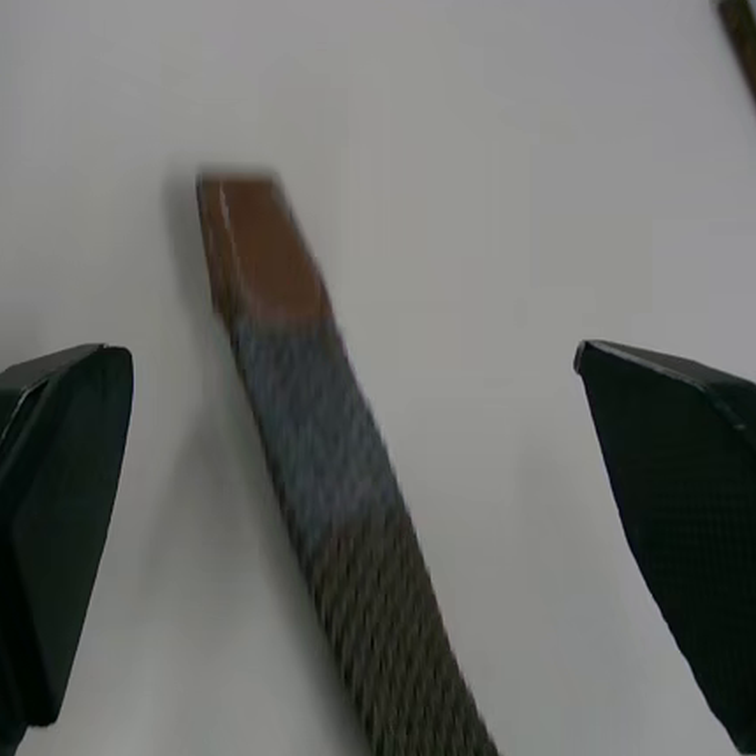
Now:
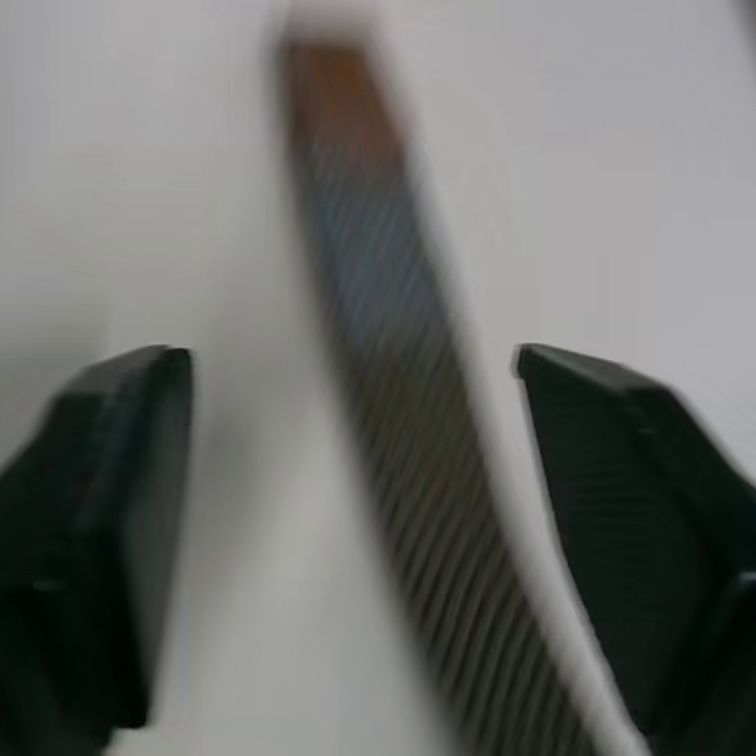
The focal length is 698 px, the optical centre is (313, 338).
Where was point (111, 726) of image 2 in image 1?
on the gripper
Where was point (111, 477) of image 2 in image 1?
on the gripper
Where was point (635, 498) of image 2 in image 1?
on the gripper
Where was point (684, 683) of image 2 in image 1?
on the gripper
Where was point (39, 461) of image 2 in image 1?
on the gripper
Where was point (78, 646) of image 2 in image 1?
on the gripper
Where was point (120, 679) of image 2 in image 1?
on the gripper
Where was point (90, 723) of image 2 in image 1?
on the gripper
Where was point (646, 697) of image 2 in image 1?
on the gripper
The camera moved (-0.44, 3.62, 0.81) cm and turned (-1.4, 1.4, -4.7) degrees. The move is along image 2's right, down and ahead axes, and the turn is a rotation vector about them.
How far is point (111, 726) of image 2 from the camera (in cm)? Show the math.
In image 1: it moves with the camera, so can't triangulate
Estimated depth ≈ 6.5 cm
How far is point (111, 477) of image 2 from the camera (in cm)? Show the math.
In image 1: it moves with the camera, so can't triangulate
Estimated depth ≈ 6.1 cm
